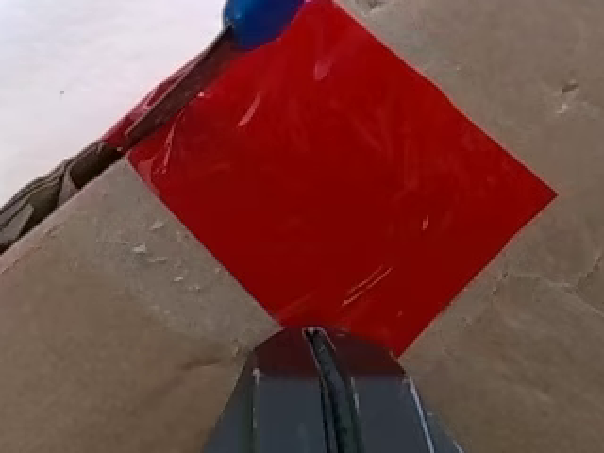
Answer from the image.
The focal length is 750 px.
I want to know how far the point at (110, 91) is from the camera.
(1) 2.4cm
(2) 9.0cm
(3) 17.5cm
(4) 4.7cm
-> (3)
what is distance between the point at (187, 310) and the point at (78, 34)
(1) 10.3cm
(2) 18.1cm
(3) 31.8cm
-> (1)
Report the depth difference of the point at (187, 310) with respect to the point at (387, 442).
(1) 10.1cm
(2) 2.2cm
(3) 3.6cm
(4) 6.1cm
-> (3)
